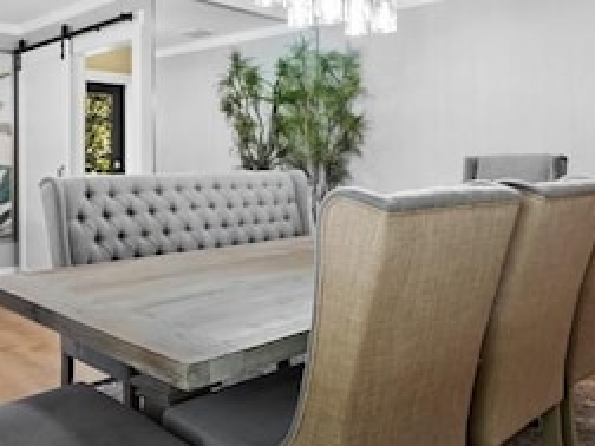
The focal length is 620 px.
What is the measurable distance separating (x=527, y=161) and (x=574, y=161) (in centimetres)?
78

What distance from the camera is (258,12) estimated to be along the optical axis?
4.41 metres

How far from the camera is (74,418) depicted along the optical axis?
1384mm

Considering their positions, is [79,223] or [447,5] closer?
[79,223]

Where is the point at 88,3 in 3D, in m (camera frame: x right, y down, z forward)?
(-1.53, -1.61, 4.24)

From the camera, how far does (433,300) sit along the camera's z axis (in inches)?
46.7

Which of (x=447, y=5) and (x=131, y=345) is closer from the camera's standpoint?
(x=131, y=345)

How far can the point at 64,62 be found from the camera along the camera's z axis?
448 centimetres

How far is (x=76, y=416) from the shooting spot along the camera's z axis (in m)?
1.40

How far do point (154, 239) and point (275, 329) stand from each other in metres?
1.42

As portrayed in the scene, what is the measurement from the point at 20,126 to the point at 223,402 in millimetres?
4309

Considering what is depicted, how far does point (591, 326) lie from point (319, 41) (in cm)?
310

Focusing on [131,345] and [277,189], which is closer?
[131,345]

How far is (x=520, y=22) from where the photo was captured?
402 cm

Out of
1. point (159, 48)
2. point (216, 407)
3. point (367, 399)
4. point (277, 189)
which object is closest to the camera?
point (367, 399)

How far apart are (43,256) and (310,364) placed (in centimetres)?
435

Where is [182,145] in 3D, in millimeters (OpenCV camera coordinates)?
(-782, -534, 4046)

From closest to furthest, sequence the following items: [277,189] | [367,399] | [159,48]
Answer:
1. [367,399]
2. [277,189]
3. [159,48]

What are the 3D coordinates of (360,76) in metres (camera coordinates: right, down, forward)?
(0.46, -1.14, 4.72)

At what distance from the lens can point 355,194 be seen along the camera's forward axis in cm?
103

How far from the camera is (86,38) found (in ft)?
14.1

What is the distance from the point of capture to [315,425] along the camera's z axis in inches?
45.8

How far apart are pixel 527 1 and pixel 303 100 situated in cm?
160
